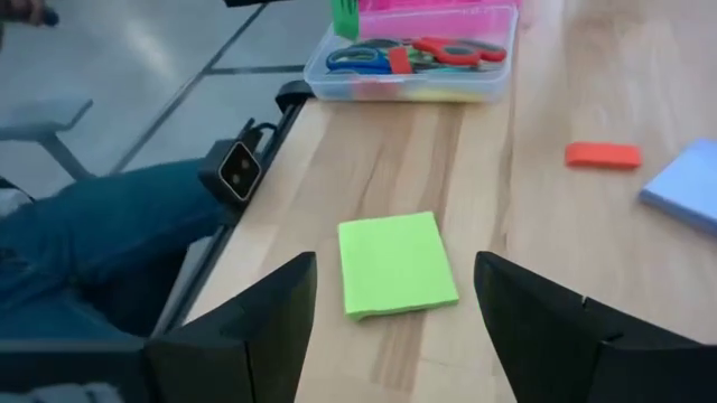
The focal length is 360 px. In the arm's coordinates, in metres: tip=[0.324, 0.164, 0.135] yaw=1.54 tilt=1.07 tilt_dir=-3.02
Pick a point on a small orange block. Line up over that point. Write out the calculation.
Small orange block: at (611, 156)
Going straight down, the gripper lands at: (440, 383)
Gap right in the image ≈ 0.152 m
Gap up in the image ≈ 0.153 m
Image right, in the arm's axes = (cos(yaw), sin(yaw)) = (cos(1.54), sin(1.54)) = (0.031, 1.000)
Image up, in the arm's axes = (-sin(yaw), cos(yaw)) = (-1.000, 0.031)
Move = gap right × image right + gap up × image up = 0.152 × (0.031, 1.000) + 0.153 × (-1.000, 0.031) = (-0.148, 0.157) m
Goal = tip + move = (0.324, 0.164) + (-0.148, 0.157) = (0.176, 0.321) m
Distance to move = √((-0.148)² + 0.157²) = 0.216 m
Lined up already (within 0.02 m)? 0.216 ≥ 0.02, so no
